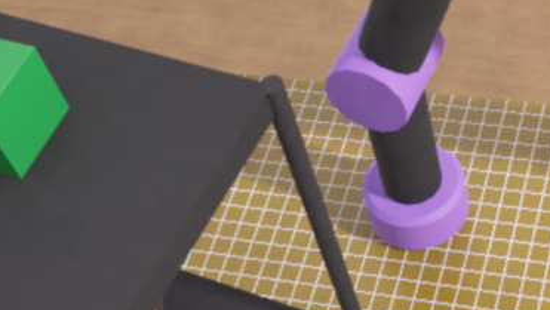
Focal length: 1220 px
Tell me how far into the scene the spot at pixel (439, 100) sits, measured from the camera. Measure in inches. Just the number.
34.9
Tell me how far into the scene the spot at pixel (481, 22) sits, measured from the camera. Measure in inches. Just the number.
72.4
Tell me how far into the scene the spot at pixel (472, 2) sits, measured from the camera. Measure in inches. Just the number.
73.6
